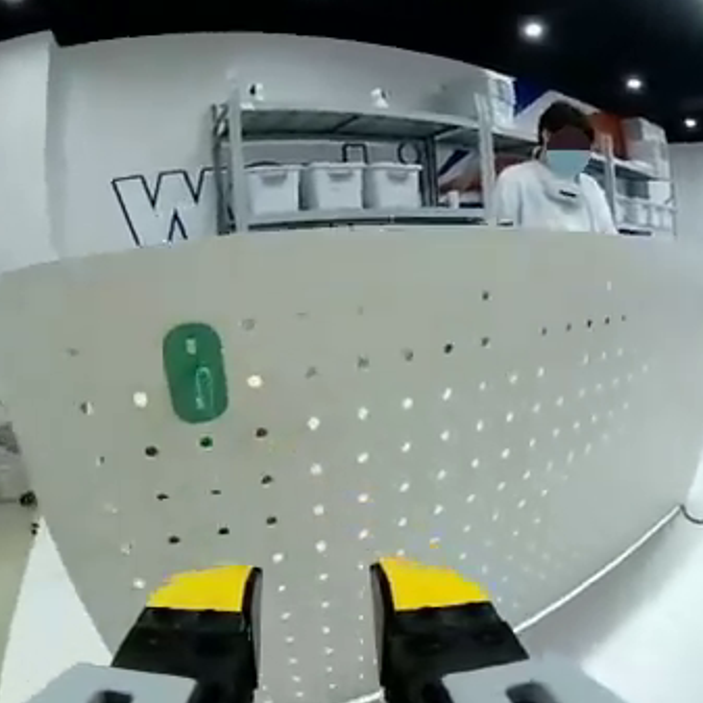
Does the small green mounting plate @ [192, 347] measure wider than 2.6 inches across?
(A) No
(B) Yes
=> A
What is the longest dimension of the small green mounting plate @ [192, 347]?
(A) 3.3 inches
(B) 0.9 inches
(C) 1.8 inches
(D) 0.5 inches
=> C
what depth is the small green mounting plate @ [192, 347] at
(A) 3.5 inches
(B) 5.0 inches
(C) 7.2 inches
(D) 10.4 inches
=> C
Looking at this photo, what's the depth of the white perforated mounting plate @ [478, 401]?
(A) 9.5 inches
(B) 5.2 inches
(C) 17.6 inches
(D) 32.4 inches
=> A
